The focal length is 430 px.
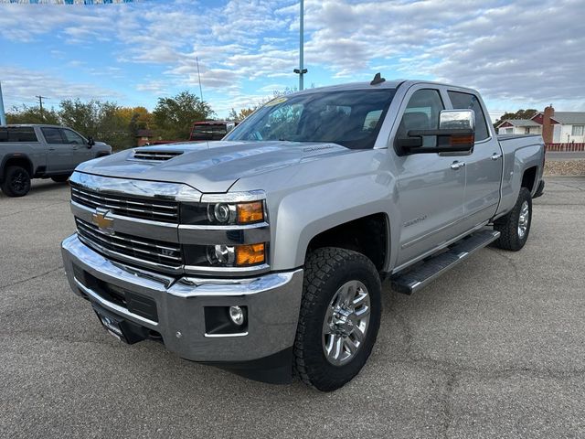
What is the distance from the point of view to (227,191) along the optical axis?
6.77 ft

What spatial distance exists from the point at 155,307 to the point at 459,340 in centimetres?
228

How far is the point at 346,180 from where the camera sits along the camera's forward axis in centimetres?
257

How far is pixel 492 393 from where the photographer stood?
8.50 feet

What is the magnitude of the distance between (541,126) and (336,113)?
73026 mm

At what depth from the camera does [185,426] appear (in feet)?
7.78

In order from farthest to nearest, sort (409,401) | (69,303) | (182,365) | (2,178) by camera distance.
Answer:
(2,178) → (69,303) → (182,365) → (409,401)

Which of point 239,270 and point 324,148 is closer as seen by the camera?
point 239,270

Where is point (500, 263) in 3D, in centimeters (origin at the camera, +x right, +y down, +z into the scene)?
(247, 53, 513)

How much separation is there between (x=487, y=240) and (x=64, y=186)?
13.6 meters

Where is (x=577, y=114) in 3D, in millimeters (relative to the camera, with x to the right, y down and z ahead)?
(43798, -16099, 66312)

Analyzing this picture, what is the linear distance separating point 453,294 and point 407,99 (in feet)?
6.54

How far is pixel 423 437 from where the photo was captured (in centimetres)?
224

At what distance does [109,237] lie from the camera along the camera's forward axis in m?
2.56

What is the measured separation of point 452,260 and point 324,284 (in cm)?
180

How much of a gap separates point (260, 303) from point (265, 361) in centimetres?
36

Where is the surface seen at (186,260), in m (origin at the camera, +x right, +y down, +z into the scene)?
(-0.53, 0.20, 2.16)

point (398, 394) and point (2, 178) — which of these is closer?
point (398, 394)

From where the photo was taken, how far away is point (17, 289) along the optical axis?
447 cm

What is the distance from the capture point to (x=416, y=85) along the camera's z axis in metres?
3.54

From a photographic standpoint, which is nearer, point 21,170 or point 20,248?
point 20,248

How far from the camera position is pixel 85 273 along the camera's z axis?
2723 millimetres

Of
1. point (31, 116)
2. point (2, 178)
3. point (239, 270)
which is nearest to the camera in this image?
point (239, 270)
